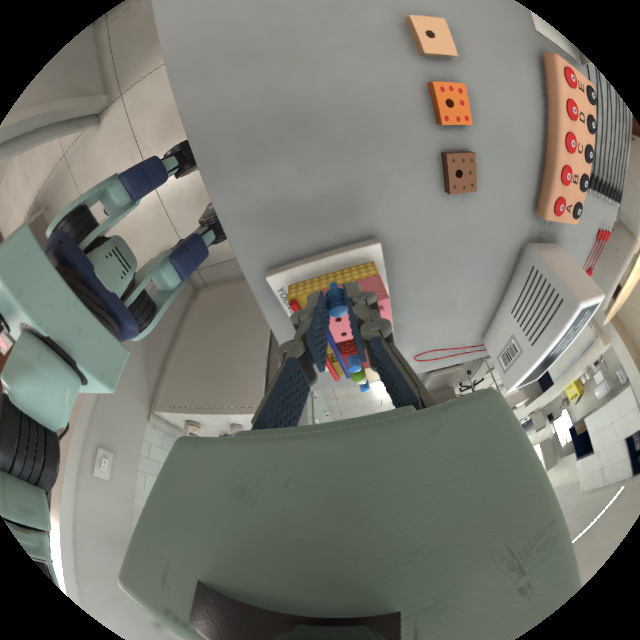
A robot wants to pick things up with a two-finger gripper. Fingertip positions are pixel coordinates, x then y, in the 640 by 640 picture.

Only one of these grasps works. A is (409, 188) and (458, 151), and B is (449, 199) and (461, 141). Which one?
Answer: B

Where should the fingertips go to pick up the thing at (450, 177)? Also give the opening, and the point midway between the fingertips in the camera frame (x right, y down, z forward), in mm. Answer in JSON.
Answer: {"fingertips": [[436, 173], [477, 169]], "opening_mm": 67, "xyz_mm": [172, -185, 202]}

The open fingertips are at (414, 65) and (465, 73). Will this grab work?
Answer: No

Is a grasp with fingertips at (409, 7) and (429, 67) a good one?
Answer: Yes

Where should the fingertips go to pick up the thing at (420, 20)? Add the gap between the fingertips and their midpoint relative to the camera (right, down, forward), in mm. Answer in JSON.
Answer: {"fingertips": [[403, 35], [455, 40]], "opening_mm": 67, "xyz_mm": [117, -300, 74]}

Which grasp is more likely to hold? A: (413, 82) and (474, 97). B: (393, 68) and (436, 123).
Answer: A

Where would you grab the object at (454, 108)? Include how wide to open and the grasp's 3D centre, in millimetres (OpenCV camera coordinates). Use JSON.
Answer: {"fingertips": [[424, 103], [470, 104]], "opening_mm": 66, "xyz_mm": [144, -242, 138]}

